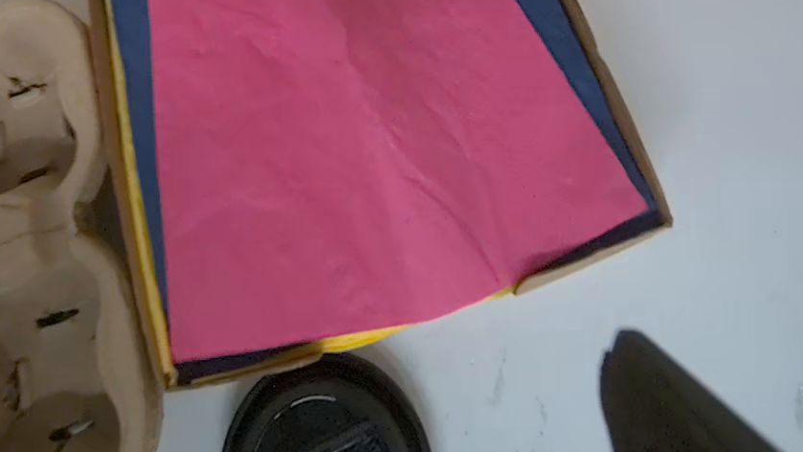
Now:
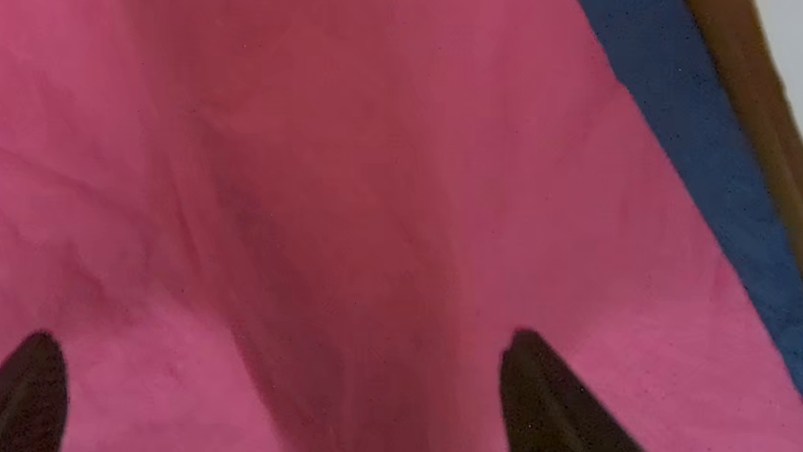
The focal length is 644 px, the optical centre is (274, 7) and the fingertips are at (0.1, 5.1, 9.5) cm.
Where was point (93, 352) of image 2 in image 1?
[258, 76]
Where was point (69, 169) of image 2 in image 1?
[248, 8]
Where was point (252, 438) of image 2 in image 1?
[323, 107]
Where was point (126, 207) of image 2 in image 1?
[271, 21]
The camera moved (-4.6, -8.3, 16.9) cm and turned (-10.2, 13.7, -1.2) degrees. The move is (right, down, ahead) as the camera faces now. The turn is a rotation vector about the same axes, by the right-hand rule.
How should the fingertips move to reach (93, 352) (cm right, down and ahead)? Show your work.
Match in image 1: (258, 76)
Lens distortion: small
Without the rotation = (258, 76) rotated by (10.2, -13.7, 1.2) degrees = (100, -41)
Parallax in y = -41 - 352 = -393 px
Pixels from centre = -41 - 7 = -48 px
Depth = (focal length * move down - pixels from centre * move ahead) / parallax = (644 * (-8.3) - (-48) * 16.9) / (-393) = (-5345.2 - (-811.2)) / (-393) = -4534 / (-393) = 11.5 cm
Right of the camera ~ -3.3 cm
Down from the camera ~ 5.8 cm
From the fingertips = (right, down, depth) - fingertips = (-3.3, 5.8, 11.5) - (0.1, 5.1, 9.5) = (-3.4, 0.7, 2.0) cm
Between the fingers? maybe
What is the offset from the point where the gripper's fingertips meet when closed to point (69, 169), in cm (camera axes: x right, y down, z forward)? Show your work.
Match in image 1: (248, 8)
Lens distortion: small
Without the rotation = (248, 8) rotated by (10.2, -13.7, 1.2) degrees = (88, -113)
Parallax in y = -113 - 169 = -282 px
Pixels from centre = -113 - 7 = -120 px
Depth = (focal length * move down - pixels from centre * move ahead) / parallax = (644 * (-8.3) - (-120) * 16.9) / (-282) = (-5345.2 - (-2028)) / (-282) = -3317.2 / (-282) = 11.8 cm
Right of the camera ~ -3.8 cm
Down from the camera ~ 2.8 cm
From the fingertips = (right, down, depth) - fingertips = (-3.8, 2.8, 11.8) - (0.1, 5.1, 9.5) = (-3.9, -2.3, 2.3) cm
Between the fingers? no
